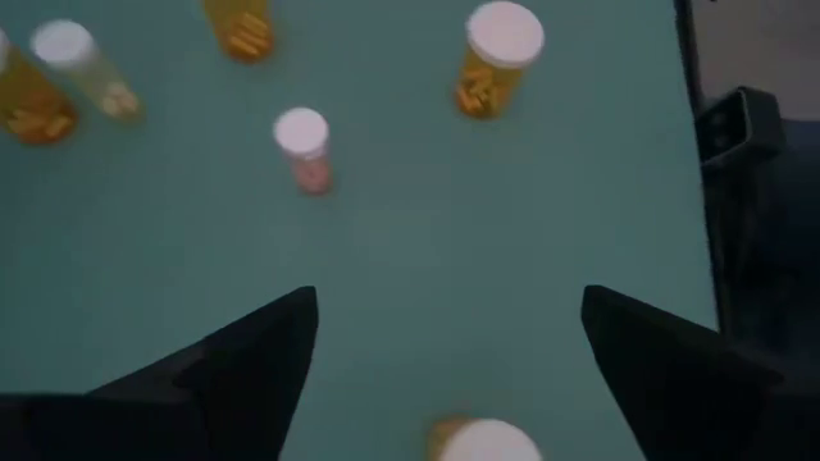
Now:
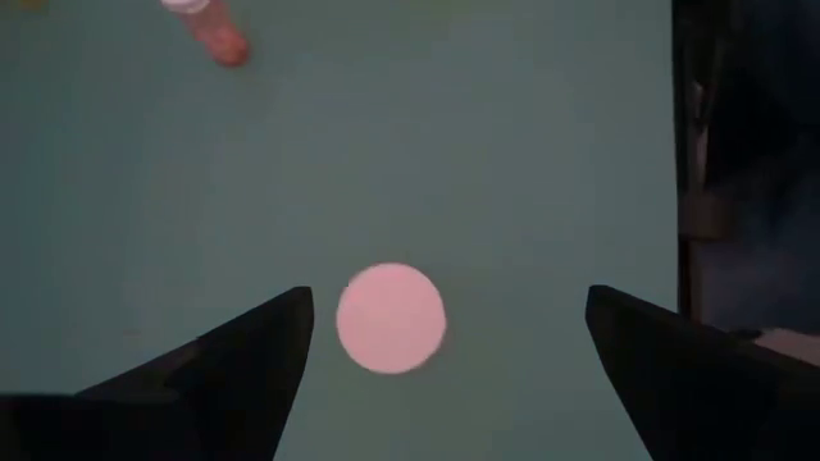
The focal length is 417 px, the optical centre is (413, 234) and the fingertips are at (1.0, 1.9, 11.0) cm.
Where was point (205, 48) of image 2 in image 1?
[296, 180]
